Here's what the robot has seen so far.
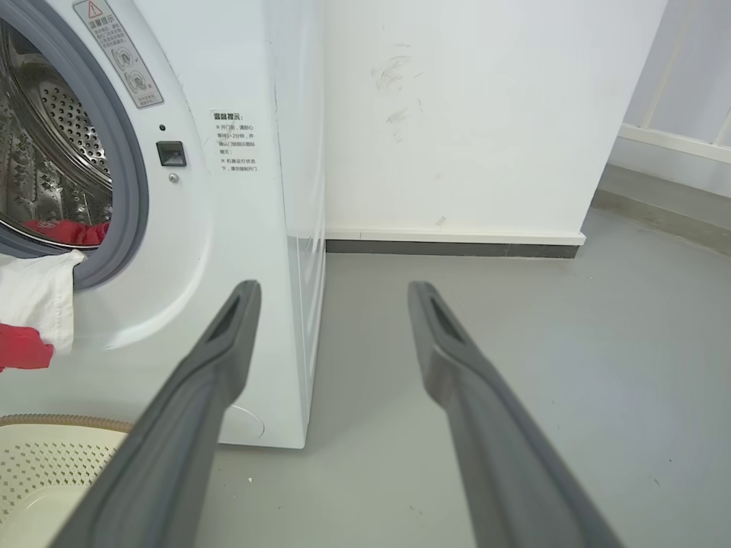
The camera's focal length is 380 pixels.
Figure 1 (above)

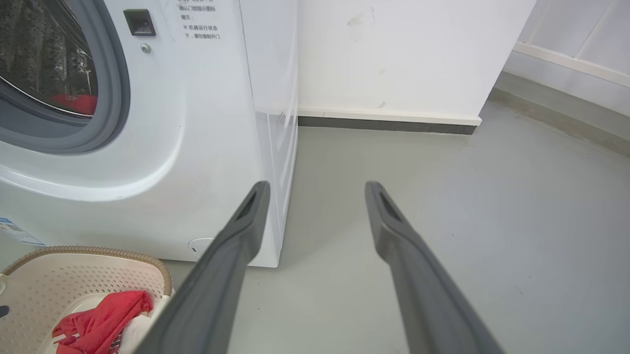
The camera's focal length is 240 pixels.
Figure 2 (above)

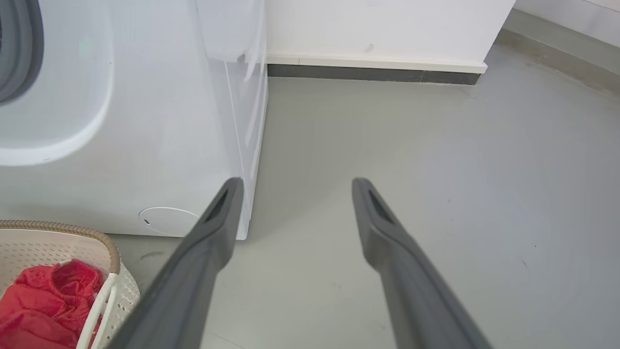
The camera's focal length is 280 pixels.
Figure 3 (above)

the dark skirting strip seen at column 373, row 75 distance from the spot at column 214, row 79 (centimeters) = 73.5
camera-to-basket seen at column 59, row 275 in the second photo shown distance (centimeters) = 42.5
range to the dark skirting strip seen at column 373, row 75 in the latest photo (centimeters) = 89.6
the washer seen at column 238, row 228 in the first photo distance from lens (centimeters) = 34.0
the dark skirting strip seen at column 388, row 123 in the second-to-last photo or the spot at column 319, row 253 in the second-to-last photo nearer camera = spot at column 319, row 253 in the second-to-last photo
